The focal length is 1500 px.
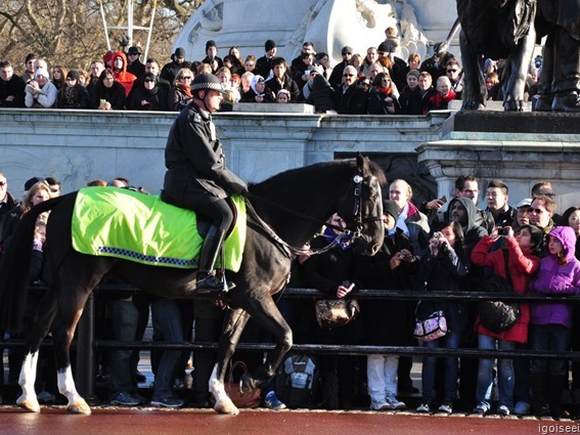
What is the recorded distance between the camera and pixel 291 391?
41.9 feet

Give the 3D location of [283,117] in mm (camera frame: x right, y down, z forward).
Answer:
(-85, -1385, 20797)

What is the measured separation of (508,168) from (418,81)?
5577 millimetres

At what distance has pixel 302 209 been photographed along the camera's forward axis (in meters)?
12.3

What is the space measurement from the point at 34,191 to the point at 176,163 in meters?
2.14

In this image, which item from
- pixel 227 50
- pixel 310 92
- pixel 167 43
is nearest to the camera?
pixel 310 92

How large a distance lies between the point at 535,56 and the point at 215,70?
513cm

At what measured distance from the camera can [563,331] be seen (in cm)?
1261

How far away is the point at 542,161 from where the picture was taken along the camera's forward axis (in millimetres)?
15930

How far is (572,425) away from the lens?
1204 centimetres

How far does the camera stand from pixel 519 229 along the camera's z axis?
13426 mm

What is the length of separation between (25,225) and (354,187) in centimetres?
272

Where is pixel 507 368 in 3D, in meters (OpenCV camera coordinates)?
(1.85, 1.29, 12.78)

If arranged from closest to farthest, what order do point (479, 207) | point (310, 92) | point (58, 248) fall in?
1. point (58, 248)
2. point (479, 207)
3. point (310, 92)

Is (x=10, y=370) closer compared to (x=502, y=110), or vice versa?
(x=10, y=370)

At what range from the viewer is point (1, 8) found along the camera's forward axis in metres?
53.5

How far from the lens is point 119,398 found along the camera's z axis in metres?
12.9

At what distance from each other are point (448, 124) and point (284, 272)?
488 cm

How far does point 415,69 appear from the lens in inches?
881

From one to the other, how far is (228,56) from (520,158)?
32.8 ft

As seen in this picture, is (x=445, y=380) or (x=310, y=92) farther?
(x=310, y=92)

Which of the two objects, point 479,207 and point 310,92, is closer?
point 479,207

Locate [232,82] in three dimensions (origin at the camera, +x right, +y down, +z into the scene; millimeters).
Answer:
(-859, -2026, 22574)
